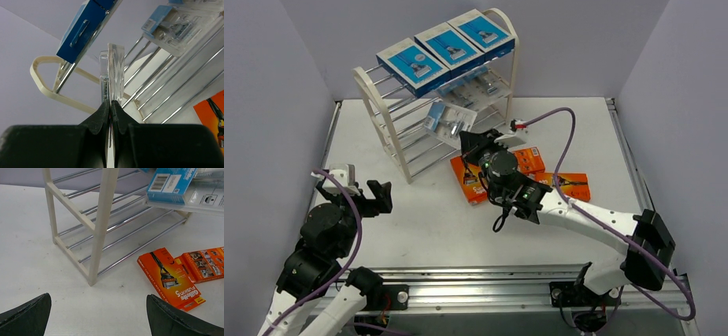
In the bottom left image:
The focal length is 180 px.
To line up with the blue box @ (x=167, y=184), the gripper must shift right.
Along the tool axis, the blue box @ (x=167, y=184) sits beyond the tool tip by 0.210 metres.
